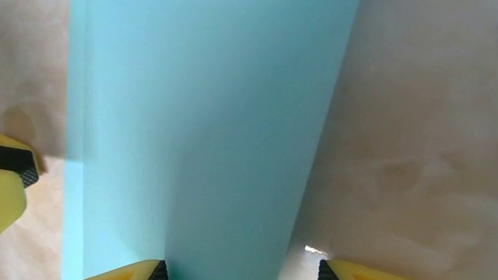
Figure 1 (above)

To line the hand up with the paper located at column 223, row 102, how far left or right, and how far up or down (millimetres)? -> Jog 5 millimeters to the left and 40 millimeters up.
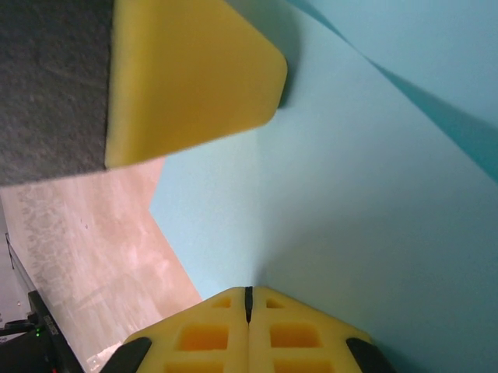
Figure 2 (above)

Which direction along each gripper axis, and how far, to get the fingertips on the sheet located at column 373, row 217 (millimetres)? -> It's 25 millimeters to the right, 39 millimeters up and 14 millimeters back.
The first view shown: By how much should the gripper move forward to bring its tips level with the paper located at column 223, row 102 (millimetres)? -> Looks like 24 millimeters.
